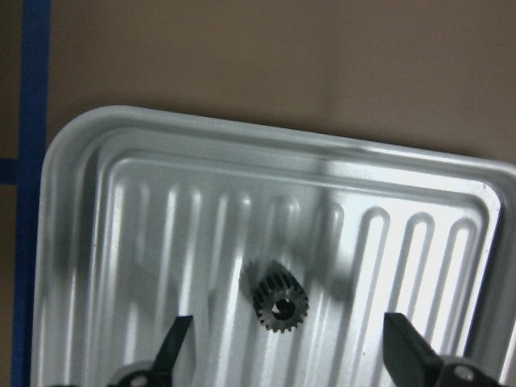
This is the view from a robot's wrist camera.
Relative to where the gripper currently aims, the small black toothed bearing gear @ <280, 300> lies 0.003 meters left and 0.014 meters up.
